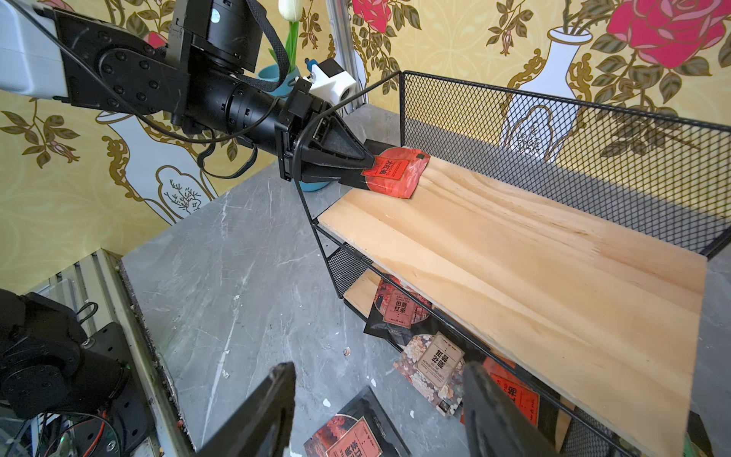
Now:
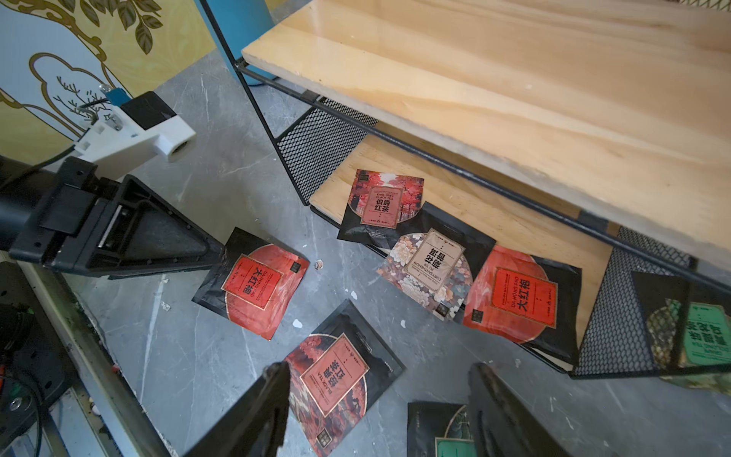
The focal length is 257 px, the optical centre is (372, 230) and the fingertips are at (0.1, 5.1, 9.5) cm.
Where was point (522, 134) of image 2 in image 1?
[483, 308]
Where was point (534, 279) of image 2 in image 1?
[521, 388]
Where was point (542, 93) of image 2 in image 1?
[498, 277]
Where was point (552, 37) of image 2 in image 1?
[510, 232]
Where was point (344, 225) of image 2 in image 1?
[370, 320]
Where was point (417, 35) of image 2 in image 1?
[427, 220]
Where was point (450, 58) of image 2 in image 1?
[446, 242]
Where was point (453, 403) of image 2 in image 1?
out of view
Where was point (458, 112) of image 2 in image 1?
[447, 286]
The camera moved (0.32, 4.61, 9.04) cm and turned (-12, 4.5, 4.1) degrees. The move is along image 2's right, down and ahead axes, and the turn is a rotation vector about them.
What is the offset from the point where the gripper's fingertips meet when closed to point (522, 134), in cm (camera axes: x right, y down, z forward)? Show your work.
Same point in image 1: (483, 308)
Lens distortion: small, but non-square pixels can throw off triangulation
Depth: about 11.2 cm
Right of the camera: about 6.5 cm
Down from the camera: about -3.9 cm
From the fingertips = (right, down, depth) - fingertips = (6.5, -3.9, 11.2) - (0.1, 5.1, 9.5) = (6.4, -9.0, 1.7) cm
Between the fingers? no
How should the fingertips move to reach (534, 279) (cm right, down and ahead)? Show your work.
Same point in image 1: (521, 388)
Lens distortion: small
Corrected for the turn = (521, 388) rotated by (12, -4.5, -4.1) degrees = (491, 308)
Shift in x = 491 - 534 = -43 px
Pixels from centre = 491 - 372 = 119 px
Depth = (focal length * move right - pixels from centre * move ahead) / shift = (257 * 0.32 - 119 * 9.04) / (-43) = (82.24 - 1075.76) / (-43) = -993.52 / (-43) = 23.1 cm
Right of the camera: about 14.5 cm
Down from the camera: about 4.2 cm
From the fingertips = (right, down, depth) - fingertips = (14.5, 4.2, 23.1) - (0.1, 5.1, 9.5) = (14.4, -0.9, 13.6) cm
Between the fingers? no
